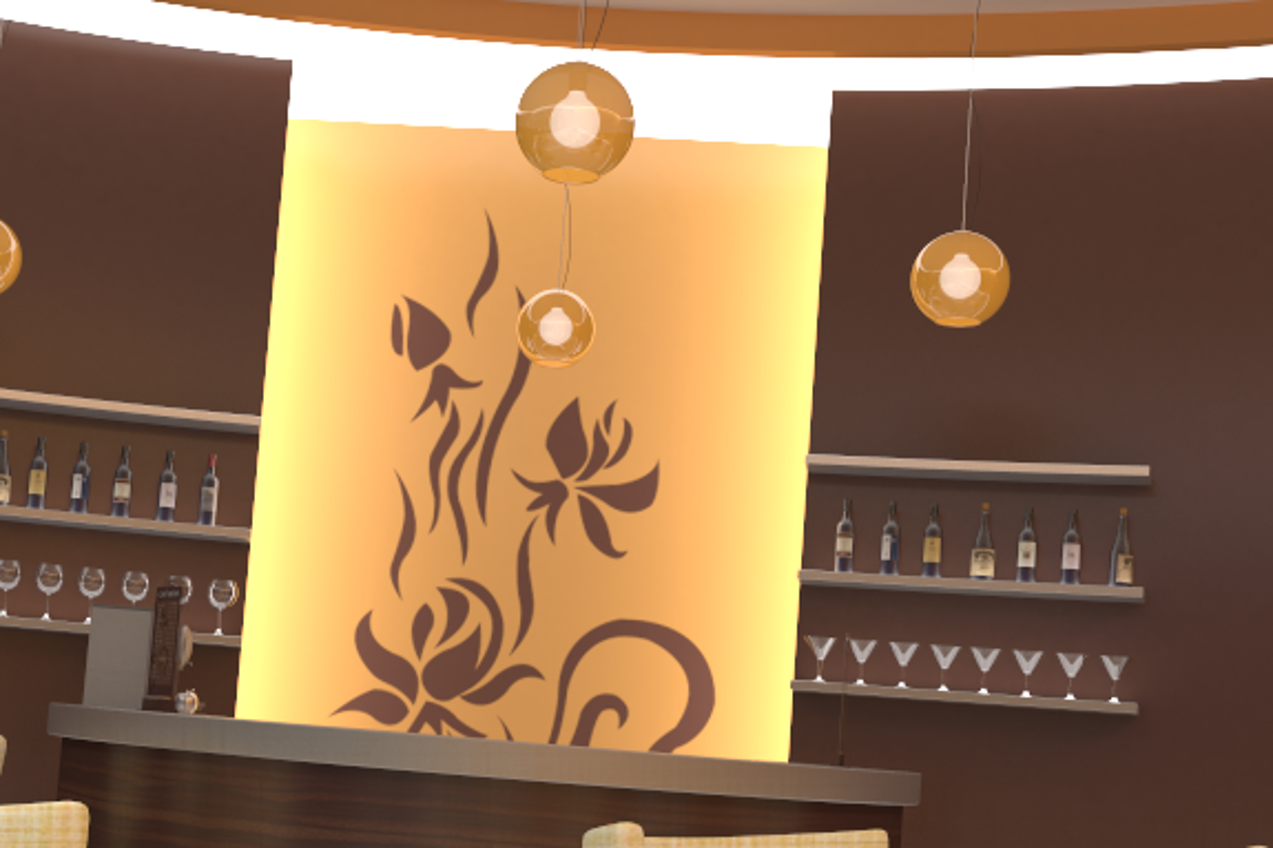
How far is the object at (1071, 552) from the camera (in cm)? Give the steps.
Edge pixels: (1073, 511), (1070, 584)
Real size ≈ 27.7 cm
Size in pixels = √((1073 − 1070)² + (584 − 511)²) = 73 px
Focal length ≈ 1960 px
Distance from the camera = focal length × real size ÷ size in pixels = 1960 × 27.7 ÷ 73 = 743.7 cm
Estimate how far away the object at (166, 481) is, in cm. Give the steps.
Edge pixels: (171, 450), (164, 522)
Real size ≈ 28.7 cm
Size in pixels = √((171 − 164)² + (522 − 450)²) = 72 px
Distance from the camera = focal length × real size ÷ size in pixels = 1960 × 28.7 ÷ 72 = 781.3 cm
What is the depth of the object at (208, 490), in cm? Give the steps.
Edge pixels: (212, 453), (206, 526)
Real size ≈ 28.9 cm
Size in pixels = √((212 − 206)² + (526 − 453)²) = 73 px
Distance from the camera = focal length × real size ÷ size in pixels = 1960 × 28.9 ÷ 73 = 775.9 cm
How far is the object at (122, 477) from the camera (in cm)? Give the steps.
Edge pixels: (125, 445), (119, 517)
Real size ≈ 28.4 cm
Size in pixels = √((125 − 119)² + (517 − 445)²) = 72 px
Distance from the camera = focal length × real size ÷ size in pixels = 1960 × 28.4 ÷ 72 = 773.1 cm
